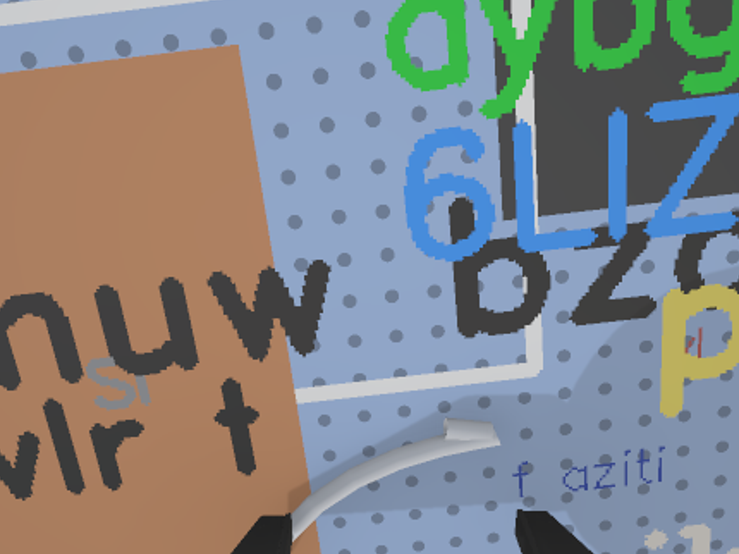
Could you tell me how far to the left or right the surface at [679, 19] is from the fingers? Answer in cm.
5.2 cm to the right
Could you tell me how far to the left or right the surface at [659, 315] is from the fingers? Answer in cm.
5.6 cm to the right
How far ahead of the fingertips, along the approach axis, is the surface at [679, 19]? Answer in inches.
0.4 in
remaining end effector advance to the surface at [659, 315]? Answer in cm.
0.8 cm
